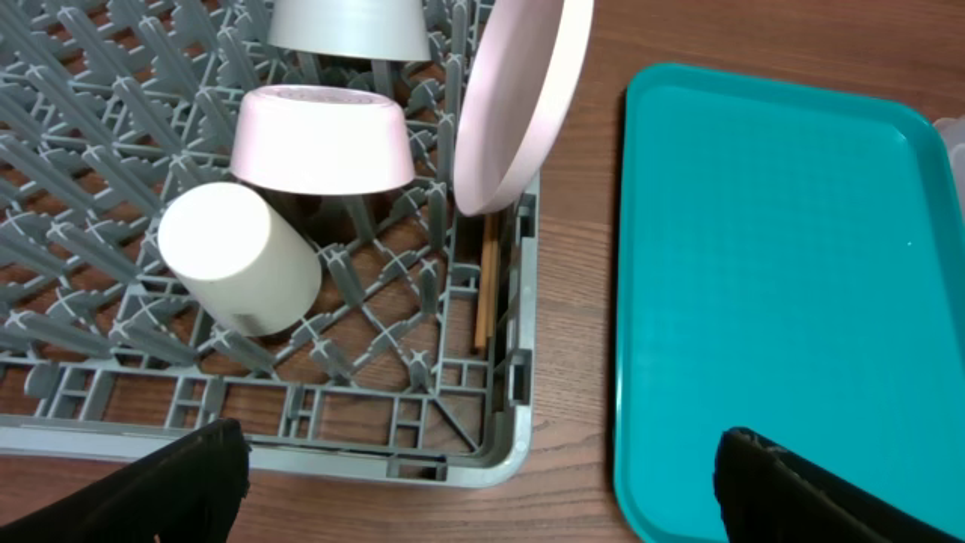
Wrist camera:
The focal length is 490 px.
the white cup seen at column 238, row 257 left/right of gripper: left
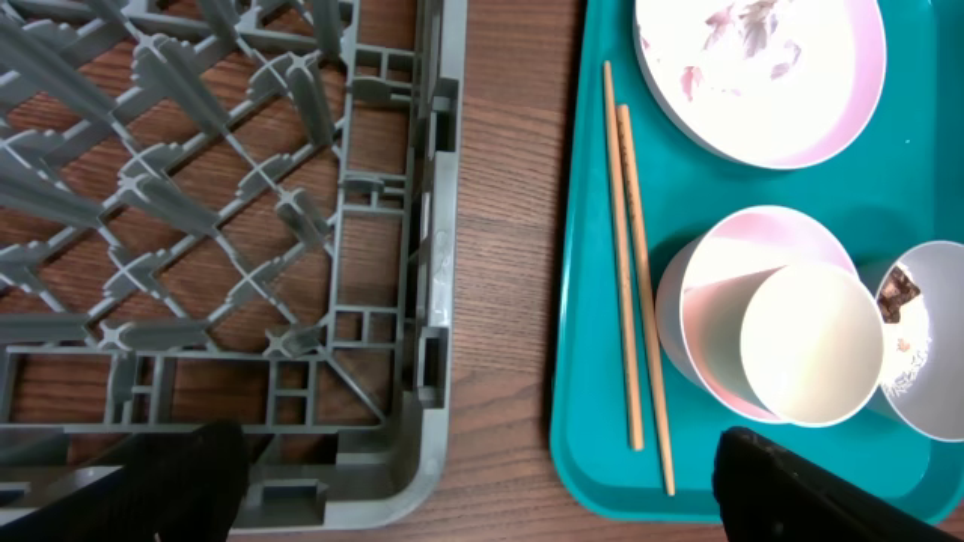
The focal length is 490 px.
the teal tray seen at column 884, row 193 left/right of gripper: right
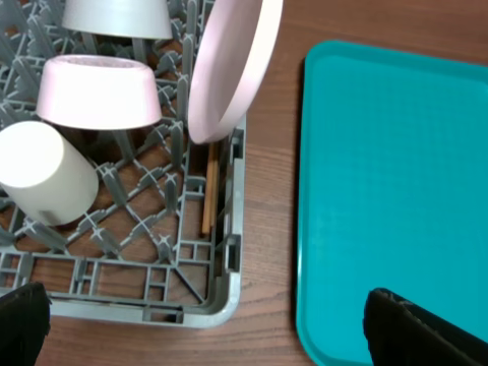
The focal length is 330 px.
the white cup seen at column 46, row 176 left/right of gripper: left
